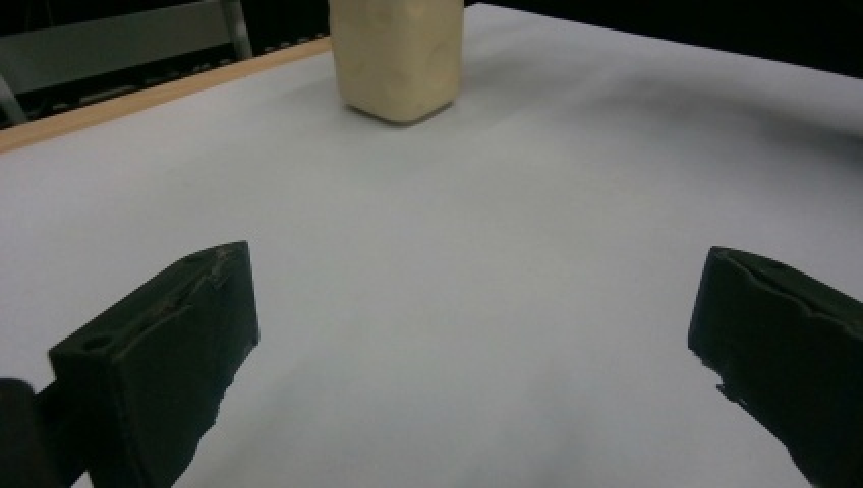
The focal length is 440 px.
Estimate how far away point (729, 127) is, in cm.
35.8
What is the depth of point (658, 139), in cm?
33.9
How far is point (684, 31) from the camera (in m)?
0.561
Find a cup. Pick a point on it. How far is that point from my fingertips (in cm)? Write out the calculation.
Where the fingertips would meet: pixel (471, 269), depth: about 11.2 cm
Cup: pixel (401, 53), depth: about 30.3 cm
Ahead = object depth - fingertip depth = 30.3 - 11.2 = 19.1 cm
Right of the fingertips: about -3.0 cm
Down from the fingertips: about -13.8 cm
Distance = sqrt(ahead^2 + right^2 + down^2) = sqrt(19.1^2 + (-3.0)^2 + (-13.8)^2) = 23.8 cm
